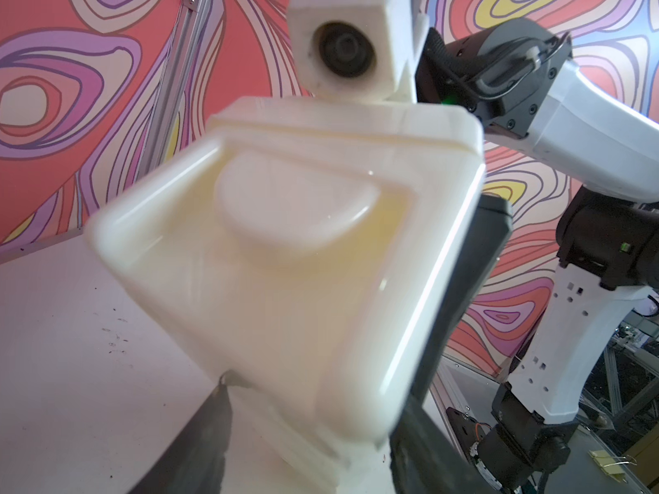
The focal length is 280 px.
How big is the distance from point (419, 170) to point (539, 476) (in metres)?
0.559

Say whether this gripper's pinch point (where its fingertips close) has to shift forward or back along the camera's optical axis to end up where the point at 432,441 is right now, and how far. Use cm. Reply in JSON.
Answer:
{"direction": "back", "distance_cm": 2.5}

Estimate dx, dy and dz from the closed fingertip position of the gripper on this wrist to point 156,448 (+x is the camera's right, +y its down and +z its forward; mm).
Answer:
(-155, 129, 152)

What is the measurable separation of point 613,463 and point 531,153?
0.787 metres

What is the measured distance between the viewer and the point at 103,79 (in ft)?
1.326

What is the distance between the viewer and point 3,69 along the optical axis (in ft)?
0.904

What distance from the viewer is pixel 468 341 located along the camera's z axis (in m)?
0.753

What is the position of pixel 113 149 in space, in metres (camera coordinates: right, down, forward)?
(-0.409, -0.173, 0.483)

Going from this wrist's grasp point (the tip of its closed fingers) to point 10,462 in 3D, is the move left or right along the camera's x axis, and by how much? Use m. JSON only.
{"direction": "left", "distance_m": 0.234}

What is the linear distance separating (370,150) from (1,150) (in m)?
0.478

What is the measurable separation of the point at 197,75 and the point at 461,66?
21.76 inches

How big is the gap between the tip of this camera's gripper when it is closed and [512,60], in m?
0.246

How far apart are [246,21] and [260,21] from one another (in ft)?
0.098

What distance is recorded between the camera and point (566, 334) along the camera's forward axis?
38.3cm

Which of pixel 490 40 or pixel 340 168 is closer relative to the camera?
pixel 340 168

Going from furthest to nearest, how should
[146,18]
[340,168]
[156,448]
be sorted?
[146,18]
[156,448]
[340,168]

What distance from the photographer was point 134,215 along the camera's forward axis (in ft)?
0.273

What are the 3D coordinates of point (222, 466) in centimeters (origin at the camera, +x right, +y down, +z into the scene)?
(-3.3, 6.2, 8.2)

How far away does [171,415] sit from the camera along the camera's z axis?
27.8 centimetres

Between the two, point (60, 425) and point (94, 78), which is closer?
point (60, 425)

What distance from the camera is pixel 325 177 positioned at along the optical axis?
82mm

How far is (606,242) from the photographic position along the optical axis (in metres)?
0.334

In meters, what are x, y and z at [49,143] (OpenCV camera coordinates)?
(-0.403, -0.139, 0.358)

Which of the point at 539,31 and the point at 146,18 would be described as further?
the point at 146,18

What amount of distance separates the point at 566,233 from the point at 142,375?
0.527m

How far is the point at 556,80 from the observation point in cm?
22.3

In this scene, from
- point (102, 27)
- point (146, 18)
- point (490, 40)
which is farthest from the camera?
point (146, 18)
